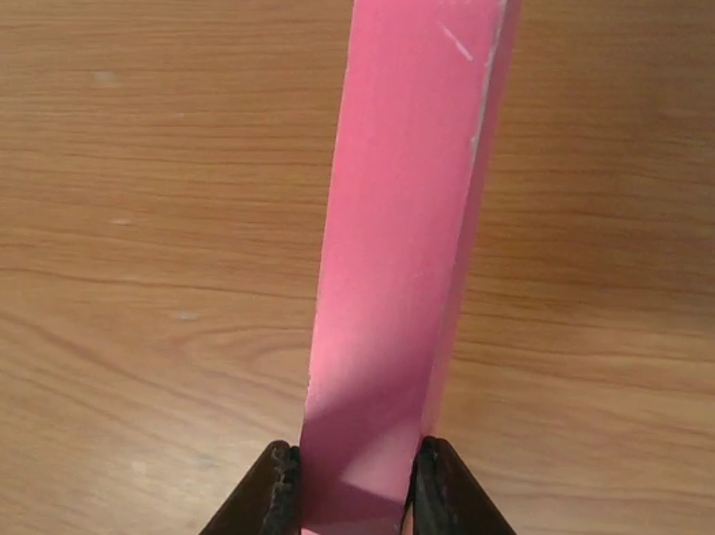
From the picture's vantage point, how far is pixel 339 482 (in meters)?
0.084

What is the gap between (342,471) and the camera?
0.275ft

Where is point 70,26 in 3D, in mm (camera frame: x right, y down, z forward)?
(-93, -78, 171)

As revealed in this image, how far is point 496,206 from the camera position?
0.137 meters

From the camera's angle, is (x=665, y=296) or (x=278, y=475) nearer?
(x=278, y=475)

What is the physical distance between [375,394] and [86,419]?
145mm

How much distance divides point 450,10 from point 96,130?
0.141m

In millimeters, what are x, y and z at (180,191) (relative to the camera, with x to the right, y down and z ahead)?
(-55, -24, 164)

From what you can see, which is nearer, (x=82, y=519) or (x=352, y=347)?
(x=352, y=347)

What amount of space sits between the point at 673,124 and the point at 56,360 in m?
0.200

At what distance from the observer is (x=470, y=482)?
74mm

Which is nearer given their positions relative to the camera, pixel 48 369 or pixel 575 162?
pixel 575 162

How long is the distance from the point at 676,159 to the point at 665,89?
0.016m

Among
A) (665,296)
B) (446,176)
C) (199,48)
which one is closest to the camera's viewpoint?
(446,176)

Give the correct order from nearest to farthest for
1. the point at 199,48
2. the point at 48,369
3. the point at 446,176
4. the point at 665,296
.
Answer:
the point at 446,176 → the point at 665,296 → the point at 199,48 → the point at 48,369

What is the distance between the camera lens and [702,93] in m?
0.122

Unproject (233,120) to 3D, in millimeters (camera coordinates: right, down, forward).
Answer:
(-36, -43, 157)

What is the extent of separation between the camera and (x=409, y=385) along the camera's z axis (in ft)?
0.260

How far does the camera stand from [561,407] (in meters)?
0.136

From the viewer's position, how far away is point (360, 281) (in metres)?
0.079

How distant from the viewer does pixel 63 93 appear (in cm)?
17.4

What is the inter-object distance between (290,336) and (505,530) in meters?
0.102

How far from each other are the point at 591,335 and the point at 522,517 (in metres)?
0.053
